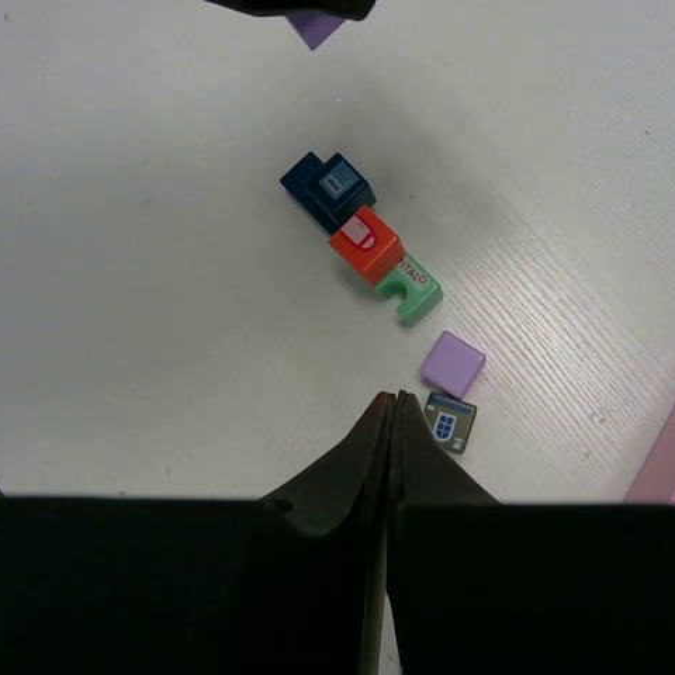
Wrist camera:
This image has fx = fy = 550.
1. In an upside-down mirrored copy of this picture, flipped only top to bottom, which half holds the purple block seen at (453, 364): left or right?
right
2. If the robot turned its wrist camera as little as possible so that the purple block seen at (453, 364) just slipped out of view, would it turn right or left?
left
